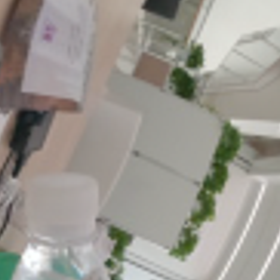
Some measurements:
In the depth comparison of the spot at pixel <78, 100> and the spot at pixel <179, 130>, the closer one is the spot at pixel <78, 100>.
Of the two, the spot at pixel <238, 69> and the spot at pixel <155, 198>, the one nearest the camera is the spot at pixel <155, 198>.
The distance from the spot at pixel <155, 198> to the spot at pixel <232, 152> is 103 cm.
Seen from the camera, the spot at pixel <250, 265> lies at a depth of 507 cm.
